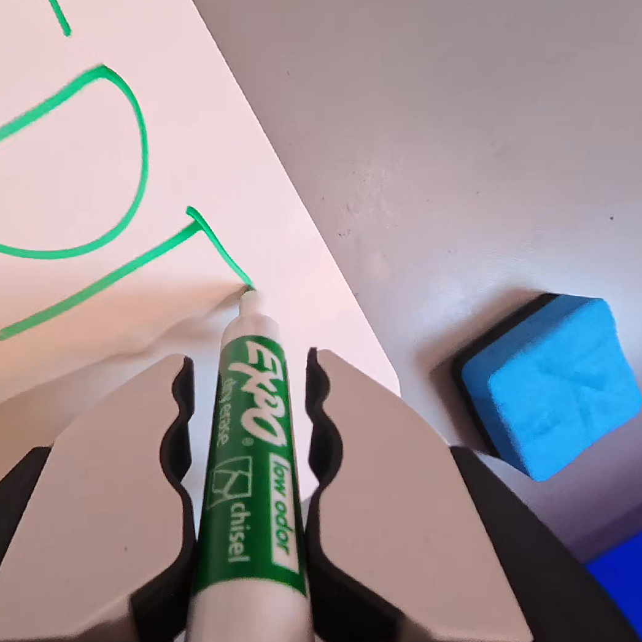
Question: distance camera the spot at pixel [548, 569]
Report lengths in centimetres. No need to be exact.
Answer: I'd say 7 centimetres.

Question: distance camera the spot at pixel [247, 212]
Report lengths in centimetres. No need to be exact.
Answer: That's 15 centimetres.

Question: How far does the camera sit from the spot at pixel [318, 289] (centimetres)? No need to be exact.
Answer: Depth: 16 centimetres.

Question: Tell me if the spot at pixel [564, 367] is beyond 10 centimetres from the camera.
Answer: yes

